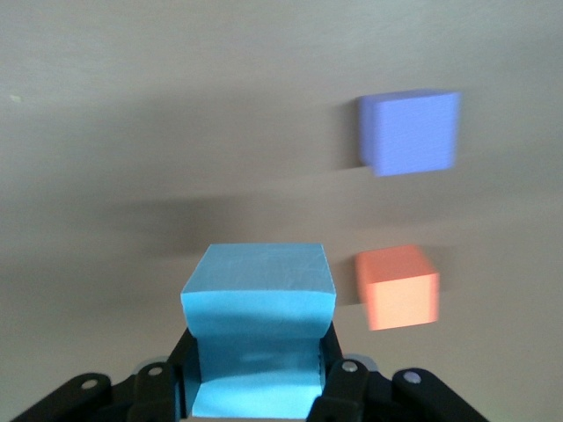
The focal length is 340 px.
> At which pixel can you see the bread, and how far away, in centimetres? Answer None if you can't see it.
None
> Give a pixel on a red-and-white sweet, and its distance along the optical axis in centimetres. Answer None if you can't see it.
None
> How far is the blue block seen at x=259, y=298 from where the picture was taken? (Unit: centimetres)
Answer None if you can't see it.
13.7 centimetres
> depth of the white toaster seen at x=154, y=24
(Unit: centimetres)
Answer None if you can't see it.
None
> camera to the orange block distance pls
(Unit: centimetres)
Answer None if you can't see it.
33.5 centimetres
